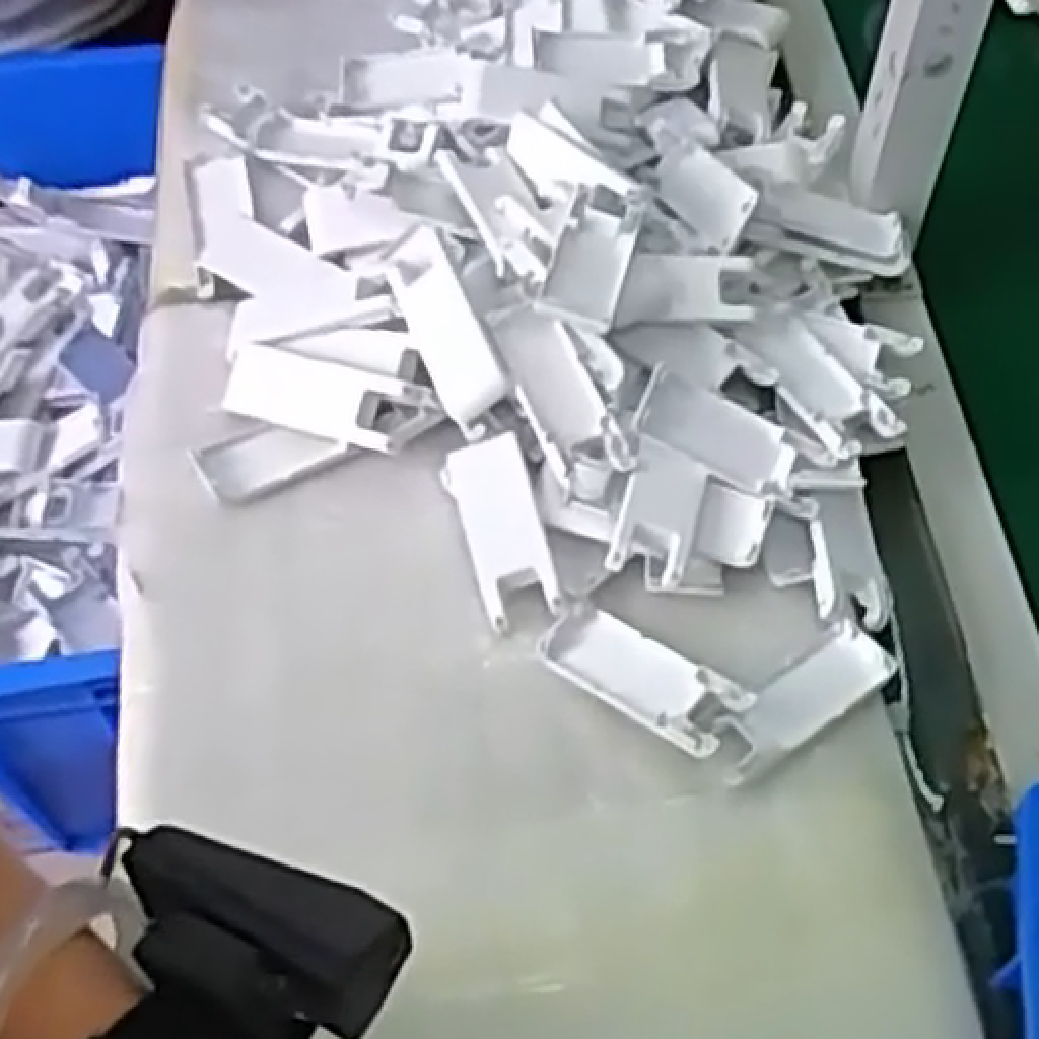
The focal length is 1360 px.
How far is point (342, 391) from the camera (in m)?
0.71
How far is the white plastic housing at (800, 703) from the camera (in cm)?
64.0
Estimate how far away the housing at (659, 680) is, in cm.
64.4
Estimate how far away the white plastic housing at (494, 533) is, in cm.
68.4
